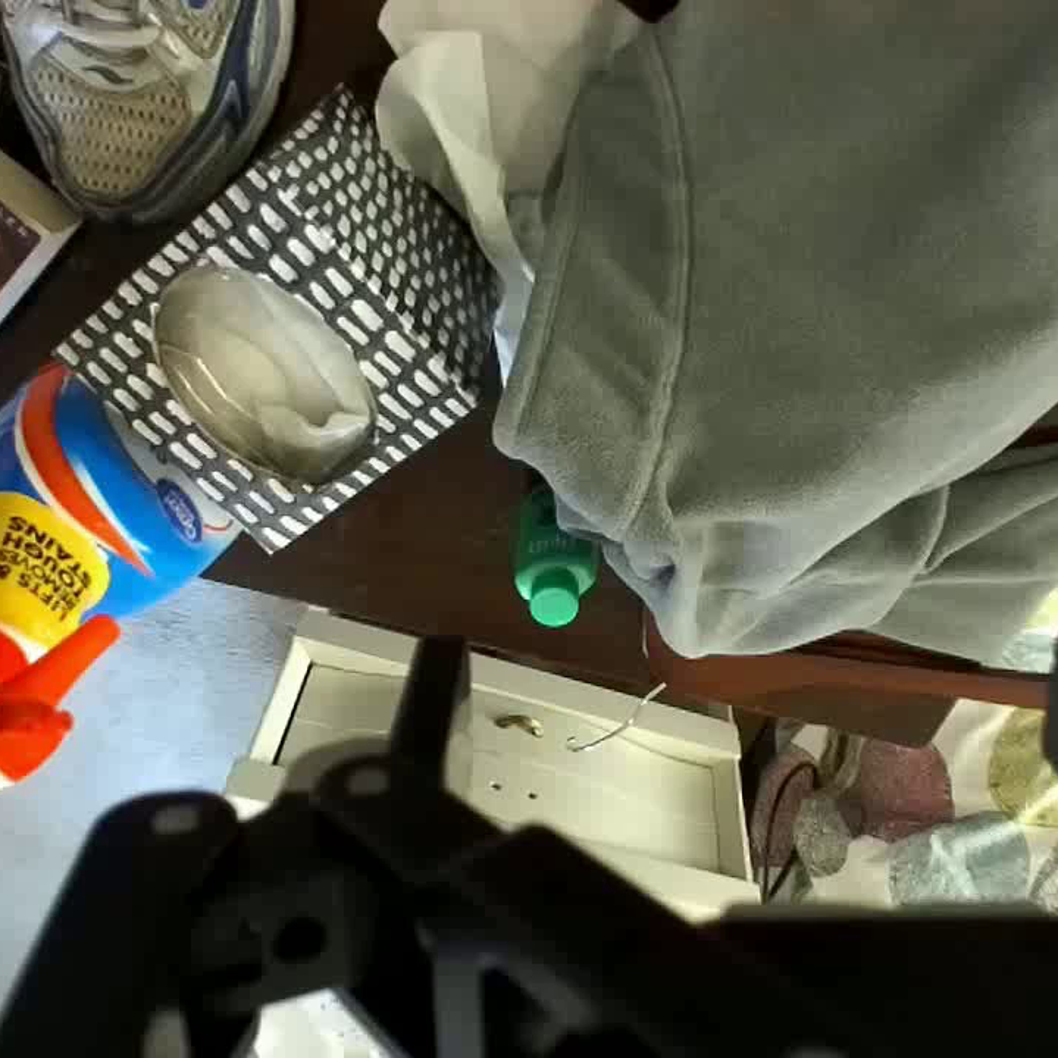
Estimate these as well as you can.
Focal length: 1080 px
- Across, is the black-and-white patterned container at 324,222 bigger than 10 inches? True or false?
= false
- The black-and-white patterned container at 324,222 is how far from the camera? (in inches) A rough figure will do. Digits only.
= 15
